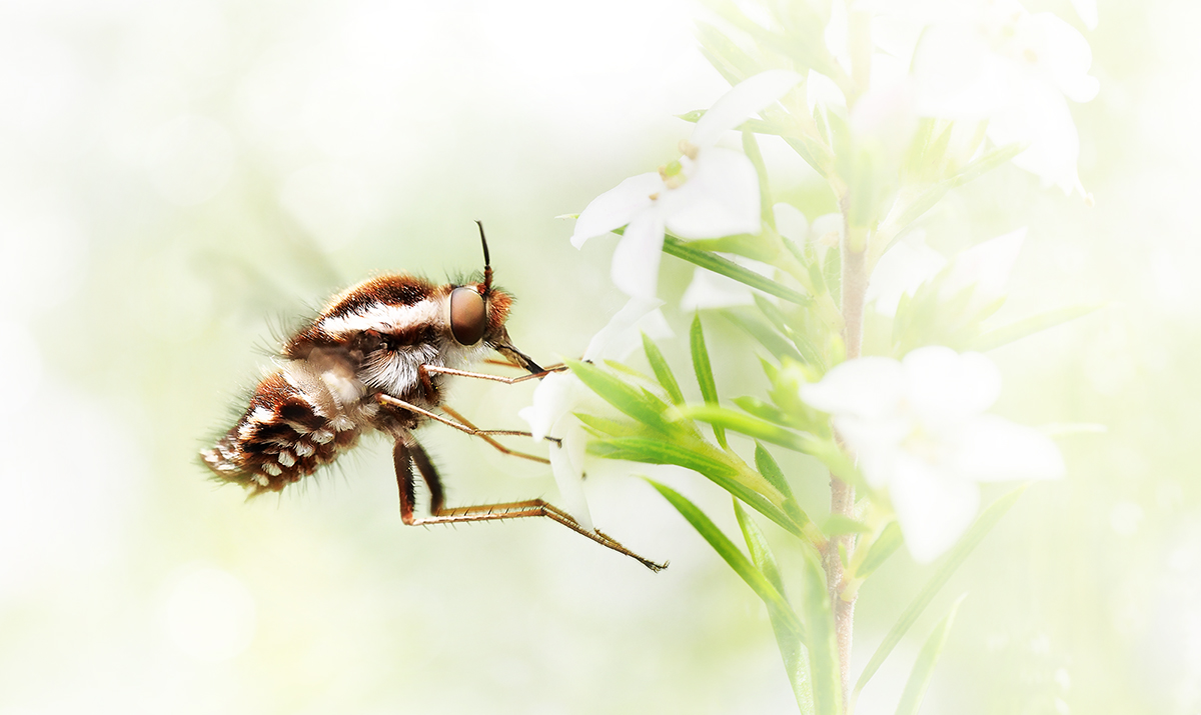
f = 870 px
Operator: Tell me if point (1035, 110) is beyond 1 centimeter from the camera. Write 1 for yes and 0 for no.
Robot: 1
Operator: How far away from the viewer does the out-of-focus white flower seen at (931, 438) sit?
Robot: 2.7 centimeters
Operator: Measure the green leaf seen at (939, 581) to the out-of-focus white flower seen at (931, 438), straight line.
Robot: 0.8 centimeters
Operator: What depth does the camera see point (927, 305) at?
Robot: 3.1 centimeters
